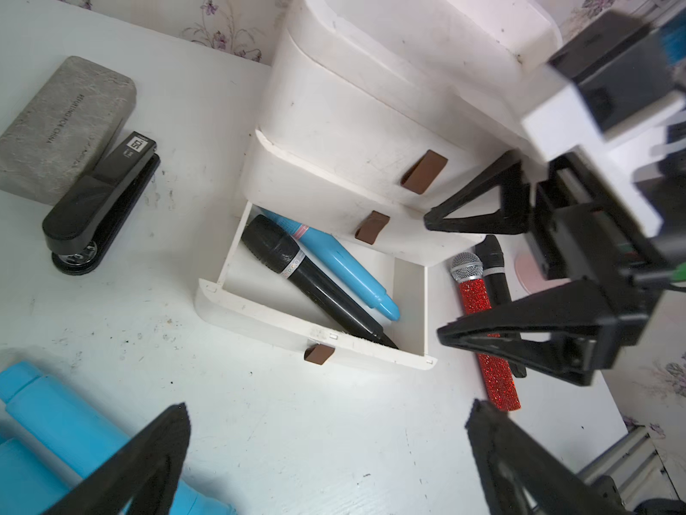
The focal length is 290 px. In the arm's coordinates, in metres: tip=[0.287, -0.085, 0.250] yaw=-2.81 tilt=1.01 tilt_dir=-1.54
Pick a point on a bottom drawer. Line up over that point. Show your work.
Bottom drawer: pixel (263, 319)
Where the gripper would land: (230, 413)
Gap right in the picture: about 0.008 m
Gap up in the picture: about 0.071 m
Picture right, in the arm's axes = (cos(yaw), sin(yaw)) = (cos(-2.81), sin(-2.81)) = (-0.946, -0.326)
Picture up, in the arm's axes = (-sin(yaw), cos(yaw)) = (0.326, -0.946)
Move = gap right * picture right + gap up * picture up = 0.008 * (-0.946, -0.326) + 0.071 * (0.326, -0.946) = (0.016, -0.070) m
Goal = tip + move = (0.287, -0.085) + (0.016, -0.070) = (0.303, -0.155) m
Length of the move = sqrt(0.016^2 + (-0.070)^2) = 0.072 m
Lined up already (within 0.02 m)? 0.072 >= 0.02, so no
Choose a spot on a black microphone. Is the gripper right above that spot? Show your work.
Black microphone: pixel (313, 284)
Where the gripper would land: (230, 413)
Gap right in the picture: about 0.068 m
Gap up in the picture: about 0.124 m
Picture right, in the arm's axes = (cos(yaw), sin(yaw)) = (cos(-2.81), sin(-2.81)) = (-0.946, -0.326)
Picture up, in the arm's axes = (-sin(yaw), cos(yaw)) = (0.326, -0.946)
Move = gap right * picture right + gap up * picture up = 0.068 * (-0.946, -0.326) + 0.124 * (0.326, -0.946) = (-0.024, -0.139) m
Goal = tip + move = (0.287, -0.085) + (-0.024, -0.139) = (0.263, -0.224) m
Length of the move = sqrt((-0.024)^2 + (-0.139)^2) = 0.141 m
Lined up (within 0.02 m)? 0.141 >= 0.02, so no
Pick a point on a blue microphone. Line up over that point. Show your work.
Blue microphone: pixel (339, 263)
Where the gripper would land: (230, 413)
Gap right in the picture: about 0.102 m
Gap up in the picture: about 0.155 m
Picture right, in the arm's axes = (cos(yaw), sin(yaw)) = (cos(-2.81), sin(-2.81)) = (-0.946, -0.326)
Picture up, in the arm's axes = (-sin(yaw), cos(yaw)) = (0.326, -0.946)
Move = gap right * picture right + gap up * picture up = 0.102 * (-0.946, -0.326) + 0.155 * (0.326, -0.946) = (-0.046, -0.180) m
Goal = tip + move = (0.287, -0.085) + (-0.046, -0.180) = (0.241, -0.265) m
Length of the move = sqrt((-0.046)^2 + (-0.180)^2) = 0.186 m
Lined up already (within 0.02 m)? 0.186 >= 0.02, so no
